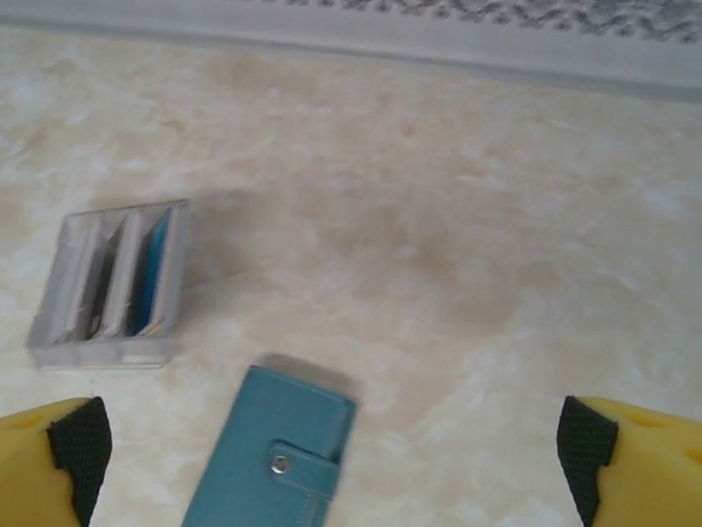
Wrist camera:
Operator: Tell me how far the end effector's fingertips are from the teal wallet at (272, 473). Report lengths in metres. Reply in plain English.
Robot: From the fingertips, the distance to the teal wallet at (272, 473) comes to 0.221 metres.
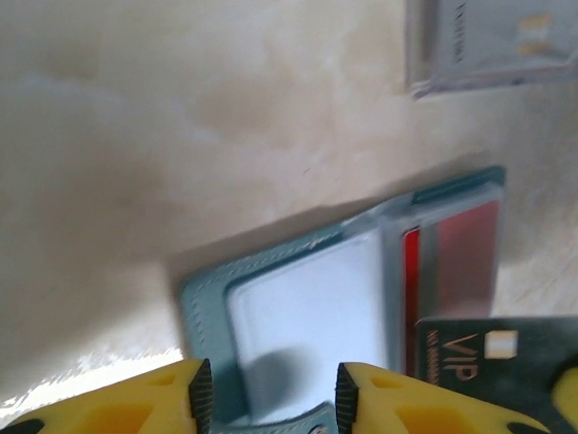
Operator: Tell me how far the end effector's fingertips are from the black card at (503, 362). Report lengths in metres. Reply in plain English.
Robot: From the fingertips, the distance to the black card at (503, 362) comes to 0.094 metres.
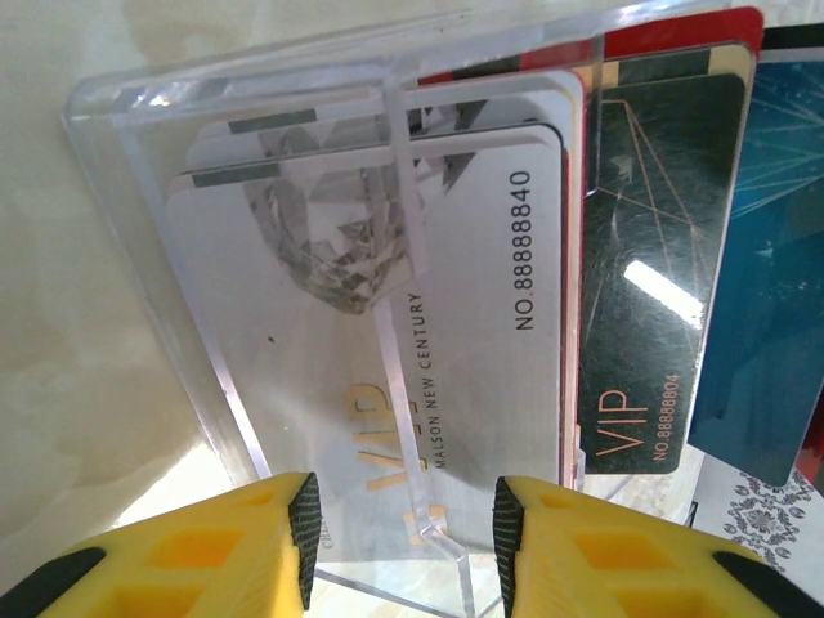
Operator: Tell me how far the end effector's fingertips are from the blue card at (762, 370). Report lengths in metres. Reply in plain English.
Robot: From the fingertips, the distance to the blue card at (762, 370) comes to 0.075 metres.
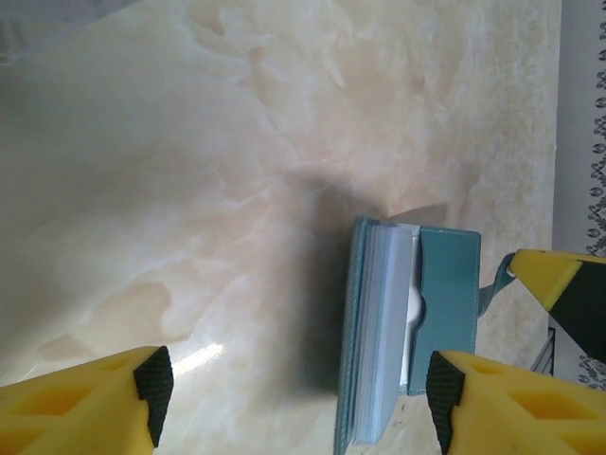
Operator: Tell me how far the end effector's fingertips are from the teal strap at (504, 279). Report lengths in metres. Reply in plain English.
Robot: From the fingertips, the distance to the teal strap at (504, 279) comes to 0.214 metres.
